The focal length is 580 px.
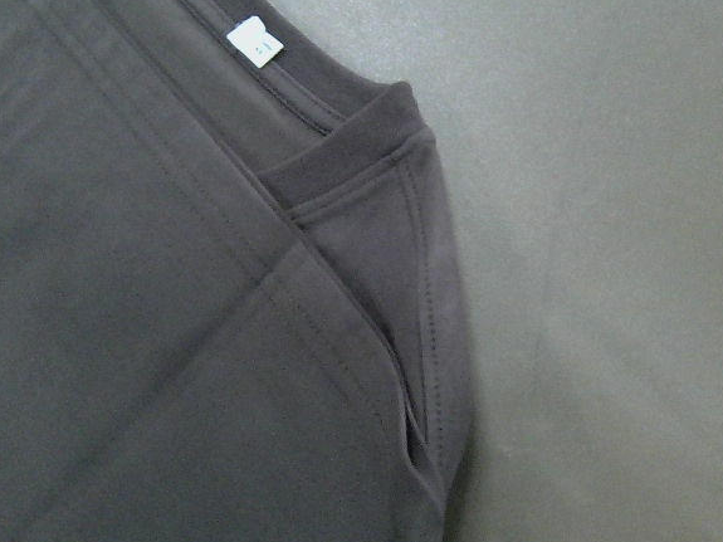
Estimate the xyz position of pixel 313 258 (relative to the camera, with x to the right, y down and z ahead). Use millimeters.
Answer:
(-15, -4, 187)

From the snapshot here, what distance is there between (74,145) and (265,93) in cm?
7.4

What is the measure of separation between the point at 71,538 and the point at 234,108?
150 mm

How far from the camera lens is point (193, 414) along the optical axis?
18.4 cm

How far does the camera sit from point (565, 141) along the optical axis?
0.185 metres

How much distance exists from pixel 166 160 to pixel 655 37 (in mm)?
169

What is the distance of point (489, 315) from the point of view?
177mm

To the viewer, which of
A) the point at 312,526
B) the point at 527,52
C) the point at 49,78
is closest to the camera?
the point at 312,526

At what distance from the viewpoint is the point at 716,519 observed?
0.156m

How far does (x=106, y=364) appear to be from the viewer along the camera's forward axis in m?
0.193

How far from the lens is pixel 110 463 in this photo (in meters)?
0.186

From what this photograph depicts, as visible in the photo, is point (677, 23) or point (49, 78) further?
point (49, 78)

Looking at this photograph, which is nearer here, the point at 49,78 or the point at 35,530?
the point at 35,530

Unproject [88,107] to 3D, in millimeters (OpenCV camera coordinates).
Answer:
(-101, -61, 214)

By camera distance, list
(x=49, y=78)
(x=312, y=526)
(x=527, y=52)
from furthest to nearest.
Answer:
(x=49, y=78) > (x=527, y=52) > (x=312, y=526)

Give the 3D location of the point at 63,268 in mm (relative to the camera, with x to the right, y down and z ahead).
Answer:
(-104, -1, 203)

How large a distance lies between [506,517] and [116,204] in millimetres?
163

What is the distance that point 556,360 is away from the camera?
0.172 meters

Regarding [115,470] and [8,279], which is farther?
[8,279]

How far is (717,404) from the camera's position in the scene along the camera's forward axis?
162mm

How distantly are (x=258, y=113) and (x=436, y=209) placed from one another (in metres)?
0.071

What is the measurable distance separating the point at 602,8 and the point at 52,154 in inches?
7.89

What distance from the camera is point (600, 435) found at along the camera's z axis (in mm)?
166
